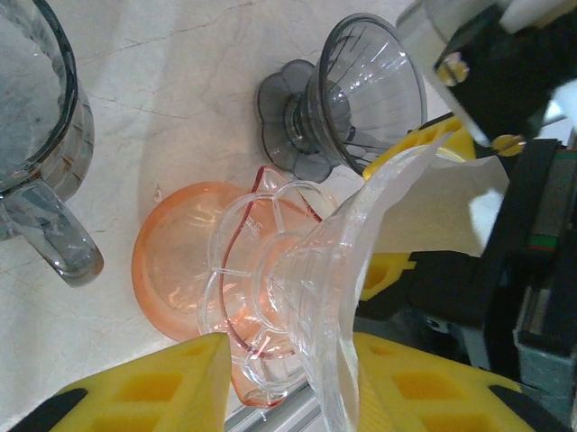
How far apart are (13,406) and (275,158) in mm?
208

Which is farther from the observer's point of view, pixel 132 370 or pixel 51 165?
pixel 51 165

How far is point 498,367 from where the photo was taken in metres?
0.09

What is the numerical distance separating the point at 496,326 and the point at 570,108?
0.05 meters

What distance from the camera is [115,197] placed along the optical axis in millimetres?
205

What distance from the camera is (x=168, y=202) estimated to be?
221mm

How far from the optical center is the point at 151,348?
0.22 metres

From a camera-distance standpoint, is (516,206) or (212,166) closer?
(516,206)

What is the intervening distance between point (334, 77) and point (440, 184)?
0.571 ft

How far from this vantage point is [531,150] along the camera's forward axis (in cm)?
10.9

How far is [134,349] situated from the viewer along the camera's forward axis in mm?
211

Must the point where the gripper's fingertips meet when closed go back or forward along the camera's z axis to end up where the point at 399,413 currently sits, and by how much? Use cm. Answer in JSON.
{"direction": "back", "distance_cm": 3.8}

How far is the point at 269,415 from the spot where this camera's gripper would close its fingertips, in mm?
213

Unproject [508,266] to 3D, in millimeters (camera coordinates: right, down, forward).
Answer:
(59, 13, 92)

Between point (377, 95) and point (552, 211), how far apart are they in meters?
0.19

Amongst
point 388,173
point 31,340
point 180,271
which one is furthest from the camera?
point 180,271

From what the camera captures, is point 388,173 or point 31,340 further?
point 31,340

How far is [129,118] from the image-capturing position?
0.21 m

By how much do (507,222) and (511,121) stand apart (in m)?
0.04

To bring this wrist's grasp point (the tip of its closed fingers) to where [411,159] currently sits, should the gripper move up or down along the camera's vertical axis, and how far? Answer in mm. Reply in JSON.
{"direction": "up", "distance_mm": 50}

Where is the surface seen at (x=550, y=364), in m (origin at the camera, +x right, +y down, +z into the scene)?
(0.059, 0.032, 0.077)

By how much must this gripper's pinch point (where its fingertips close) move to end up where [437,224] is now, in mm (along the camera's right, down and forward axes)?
(48, -33, 18)

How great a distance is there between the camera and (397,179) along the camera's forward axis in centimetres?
8.9

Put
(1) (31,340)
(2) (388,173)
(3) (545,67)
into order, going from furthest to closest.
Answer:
(1) (31,340), (2) (388,173), (3) (545,67)

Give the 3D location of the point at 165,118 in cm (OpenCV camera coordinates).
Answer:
(-7.4, -6.3, 22.3)

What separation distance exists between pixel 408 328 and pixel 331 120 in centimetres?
13.1

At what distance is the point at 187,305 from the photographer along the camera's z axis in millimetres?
231
